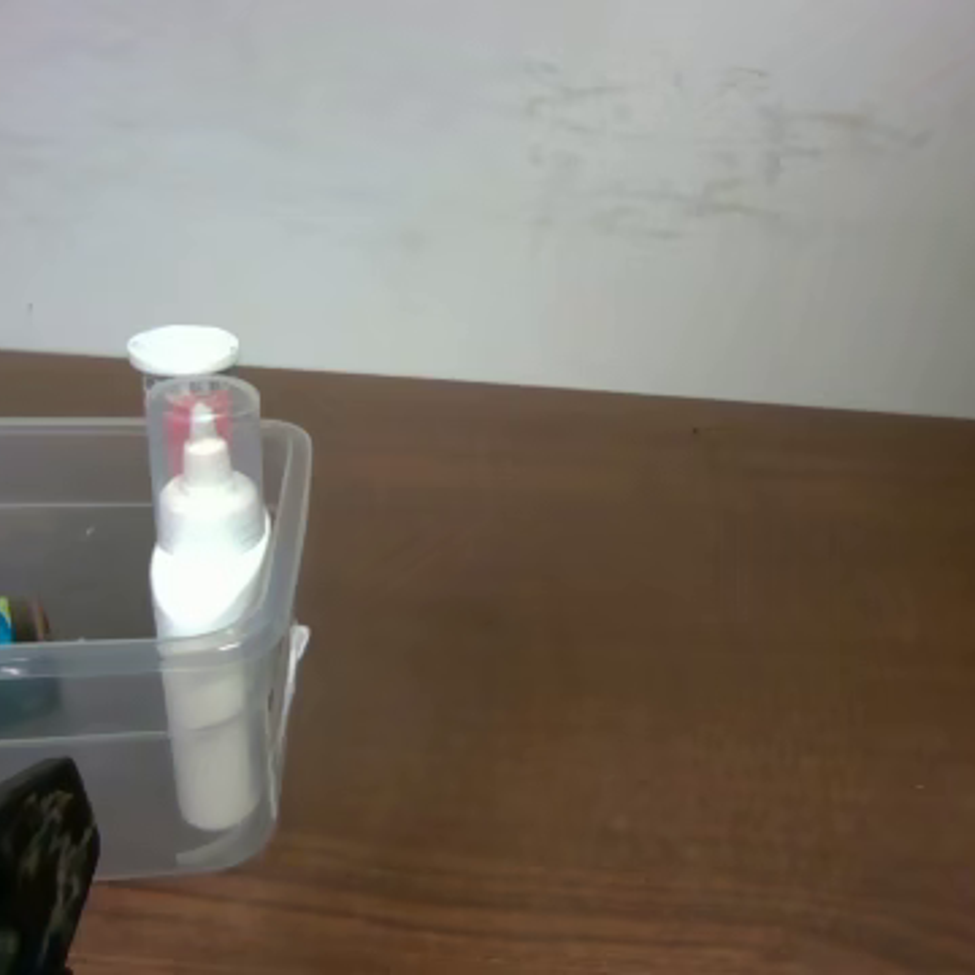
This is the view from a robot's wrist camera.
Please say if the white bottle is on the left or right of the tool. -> I'm going with left.
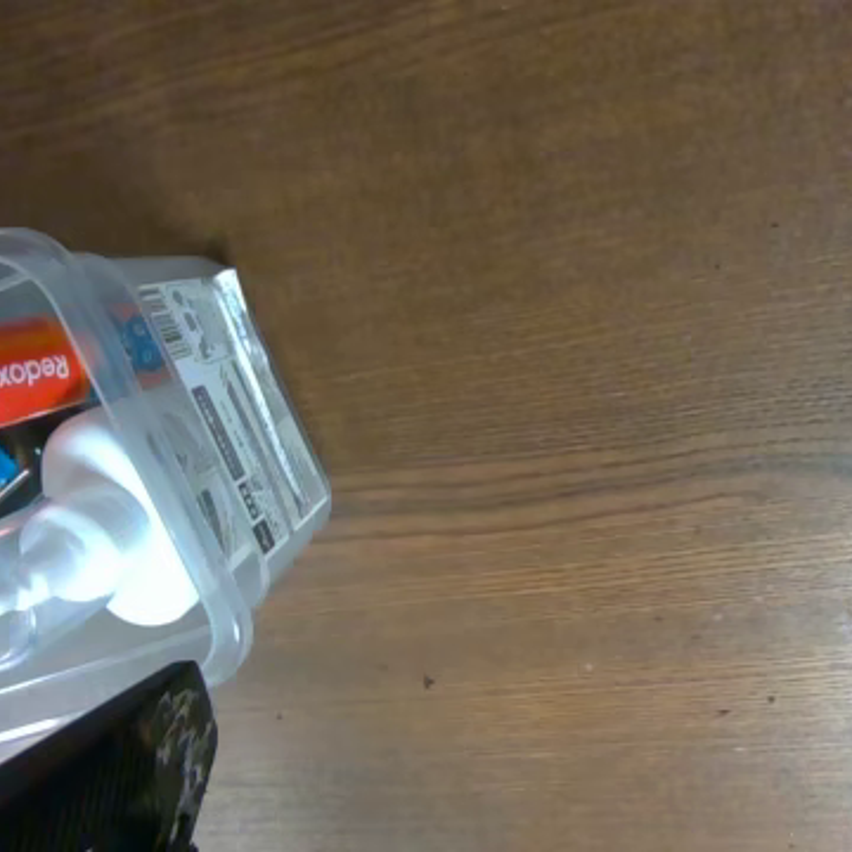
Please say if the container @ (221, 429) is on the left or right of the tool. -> I'm going with left.
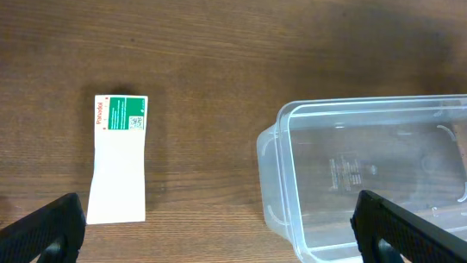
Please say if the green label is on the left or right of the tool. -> I'm going with left.
